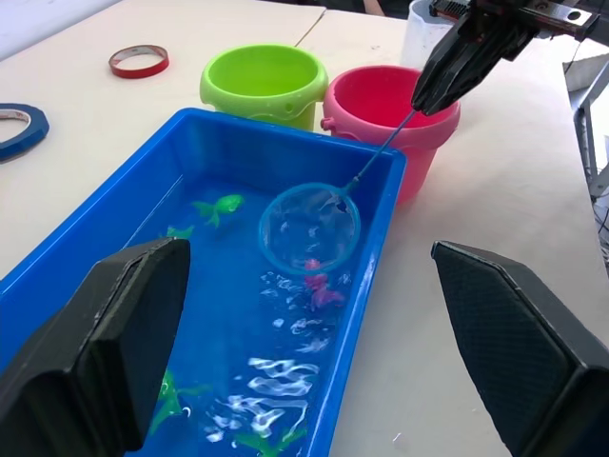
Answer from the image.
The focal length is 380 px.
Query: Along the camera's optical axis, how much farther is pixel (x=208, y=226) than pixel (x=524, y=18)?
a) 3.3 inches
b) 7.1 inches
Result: a
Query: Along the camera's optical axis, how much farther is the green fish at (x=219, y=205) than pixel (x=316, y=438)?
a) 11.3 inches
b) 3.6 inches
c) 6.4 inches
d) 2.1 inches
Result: c
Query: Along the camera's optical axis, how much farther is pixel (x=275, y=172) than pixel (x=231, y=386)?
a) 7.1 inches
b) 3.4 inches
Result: b
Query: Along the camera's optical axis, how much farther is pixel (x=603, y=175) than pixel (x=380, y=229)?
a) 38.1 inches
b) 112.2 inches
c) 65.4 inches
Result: a
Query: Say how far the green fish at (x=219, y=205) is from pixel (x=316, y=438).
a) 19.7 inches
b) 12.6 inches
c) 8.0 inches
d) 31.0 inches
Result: c
